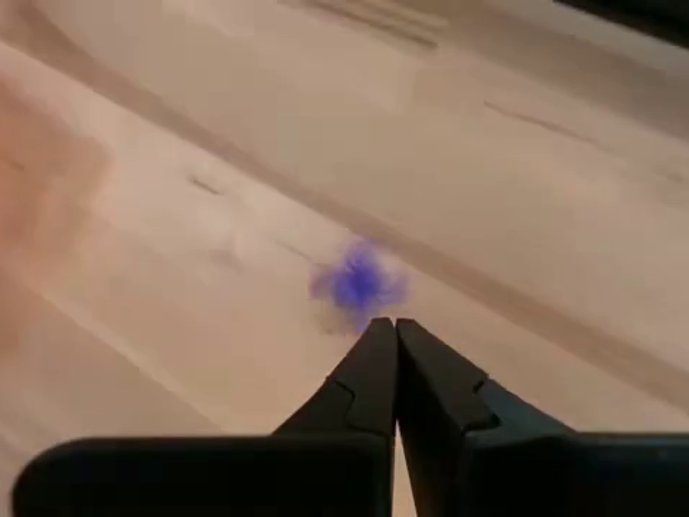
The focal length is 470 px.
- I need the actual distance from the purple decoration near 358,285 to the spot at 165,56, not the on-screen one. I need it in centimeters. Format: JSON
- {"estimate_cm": 11.8}
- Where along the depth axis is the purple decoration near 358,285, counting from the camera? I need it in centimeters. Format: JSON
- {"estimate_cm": 16.1}
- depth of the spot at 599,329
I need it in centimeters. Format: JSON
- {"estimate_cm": 14.0}
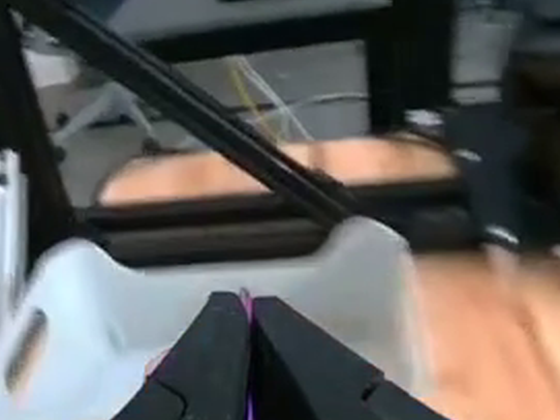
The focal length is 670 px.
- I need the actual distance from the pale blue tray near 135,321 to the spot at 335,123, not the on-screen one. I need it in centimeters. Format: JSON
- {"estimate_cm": 207.9}
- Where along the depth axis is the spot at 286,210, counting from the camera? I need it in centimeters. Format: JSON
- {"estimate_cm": 49.3}
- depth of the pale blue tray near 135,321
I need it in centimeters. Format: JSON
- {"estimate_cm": 39.7}
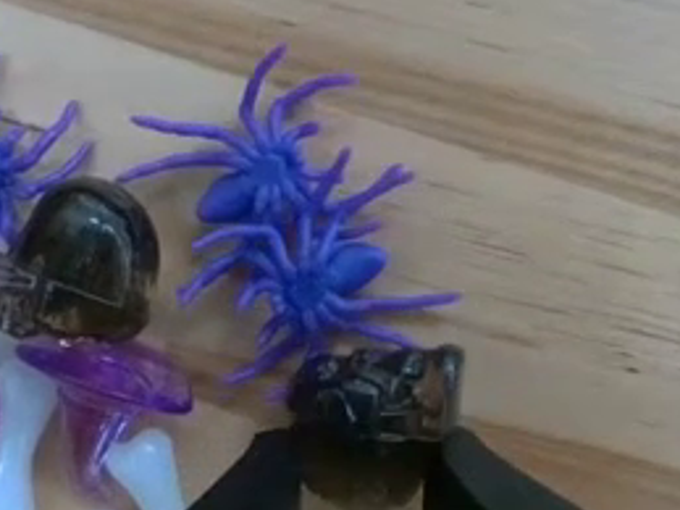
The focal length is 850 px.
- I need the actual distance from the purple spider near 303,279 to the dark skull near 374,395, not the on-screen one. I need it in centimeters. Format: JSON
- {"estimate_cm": 1.7}
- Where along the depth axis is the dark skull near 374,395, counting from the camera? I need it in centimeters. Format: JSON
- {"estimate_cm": 10.6}
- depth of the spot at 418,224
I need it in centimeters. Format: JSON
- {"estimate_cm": 11.4}
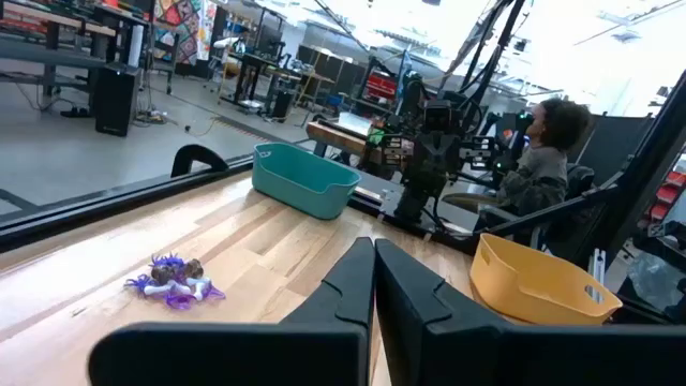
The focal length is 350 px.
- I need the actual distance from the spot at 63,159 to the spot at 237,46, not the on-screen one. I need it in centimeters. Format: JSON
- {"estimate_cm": 342.7}
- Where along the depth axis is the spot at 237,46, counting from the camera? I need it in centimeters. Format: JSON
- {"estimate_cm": 518.6}
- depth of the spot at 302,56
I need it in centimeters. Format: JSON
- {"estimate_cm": 511.5}
